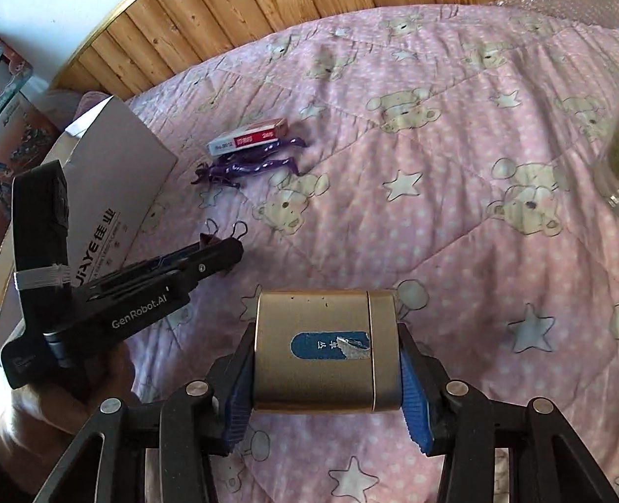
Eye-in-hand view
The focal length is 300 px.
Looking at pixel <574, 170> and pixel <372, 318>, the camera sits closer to pixel <372, 318>.
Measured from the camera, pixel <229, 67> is 42.1 centimeters away.
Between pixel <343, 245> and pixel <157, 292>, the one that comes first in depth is pixel <157, 292>.
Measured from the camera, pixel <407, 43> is 27.6 centimeters away.
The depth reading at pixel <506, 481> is 9.3 centimeters.
